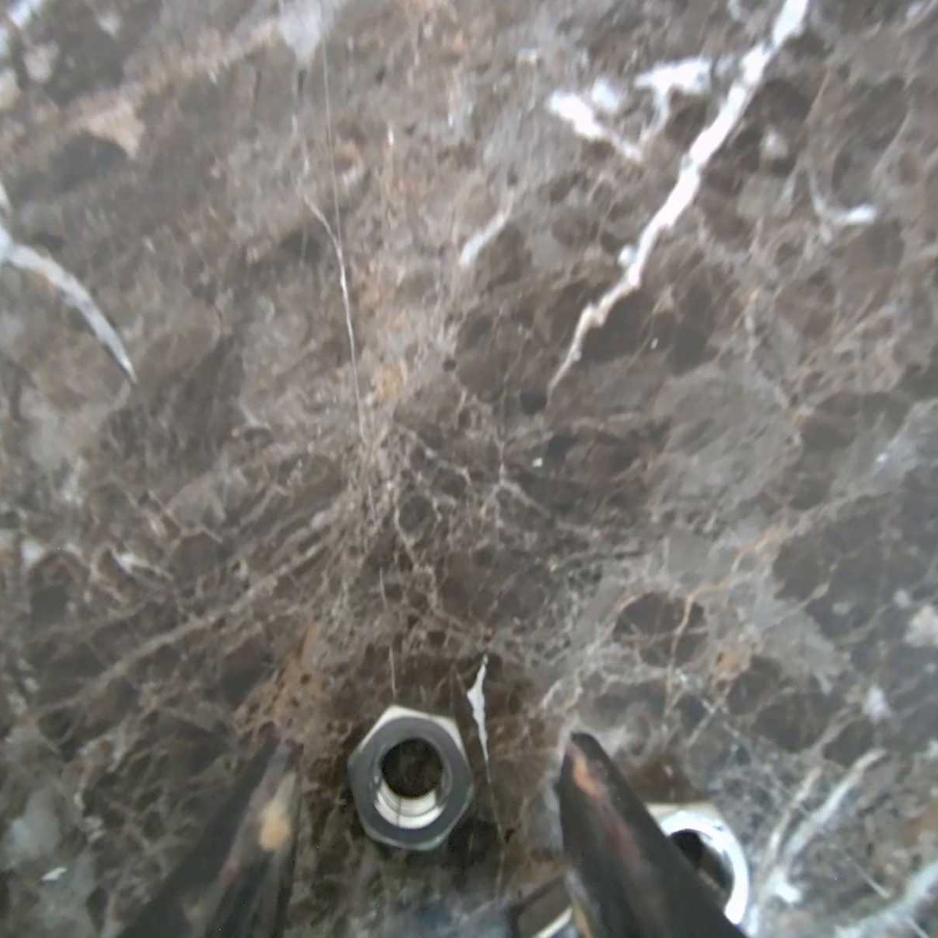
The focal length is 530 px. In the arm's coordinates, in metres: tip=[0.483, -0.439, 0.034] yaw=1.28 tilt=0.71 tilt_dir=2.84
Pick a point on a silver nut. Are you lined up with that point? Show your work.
Silver nut: pixel (406, 767)
Spot straight below the gripper: (429, 744)
Offset right in the image ≈ -0.005 m
Offset up in the image ≈ -0.004 m
Image right, in the arm's axes = (cos(yaw), sin(yaw)) = (cos(1.28), sin(1.28)) = (0.287, 0.958)
Image up, in the arm's axes = (-sin(yaw), cos(yaw)) = (-0.958, 0.287)
Move = offset right * image right + offset up * image up = -0.005 * (0.287, 0.958) + (-0.004) * (-0.958, 0.287) = (0.002, -0.006) m
New position = tip + move = (0.483, -0.439) + (0.002, -0.006) = (0.485, -0.445) m
Distance to move = sqrt(0.002^2 + (-0.006)^2) = 0.006 m
Lined up (within 0.02 m)? 0.006 < 0.02, so yes
